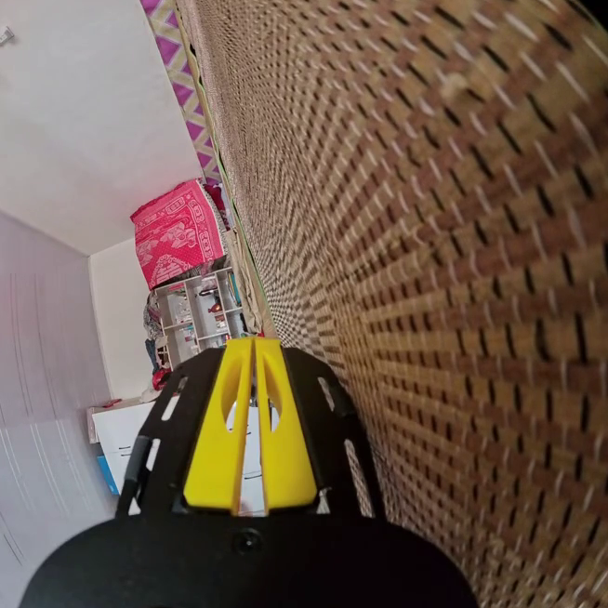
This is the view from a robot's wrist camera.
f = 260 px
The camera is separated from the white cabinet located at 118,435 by 2.33 meters.
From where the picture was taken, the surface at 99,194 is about 2.20 meters away.
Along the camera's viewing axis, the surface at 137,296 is 3.24 meters out.
